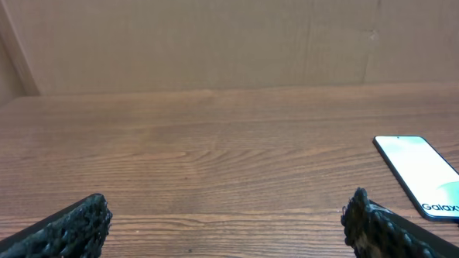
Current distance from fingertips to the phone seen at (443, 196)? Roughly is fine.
33 centimeters
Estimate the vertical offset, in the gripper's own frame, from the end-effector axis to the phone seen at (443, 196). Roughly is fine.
14 centimeters down
